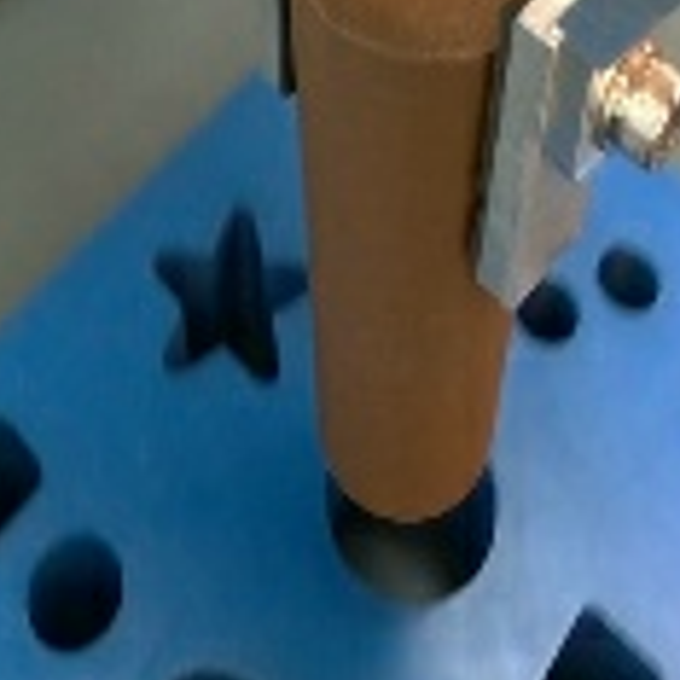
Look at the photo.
### Depth to the spot at (560, 450), please.
1. 23.8 cm
2. 12.1 cm
3. 6.1 cm
4. 3.1 cm
1.

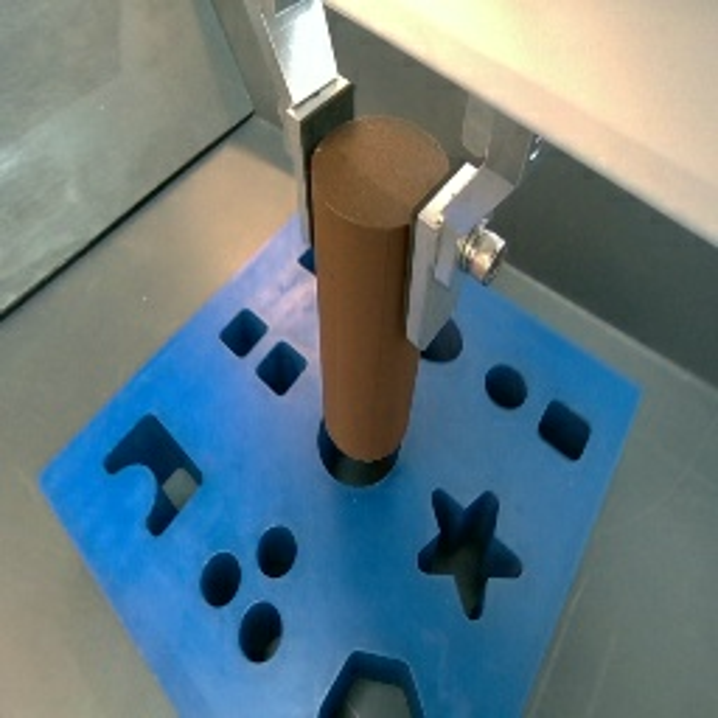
### Depth to the spot at (99, 624), please.
1. 36.3 cm
2. 24.2 cm
2.

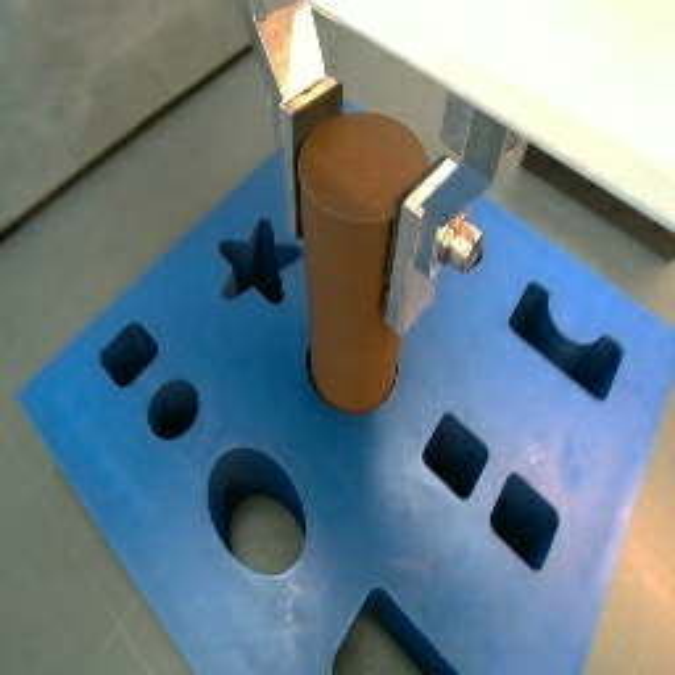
### Depth to the spot at (138, 441), please.
1. 35.0 cm
2. 17.8 cm
3. 69.0 cm
2.

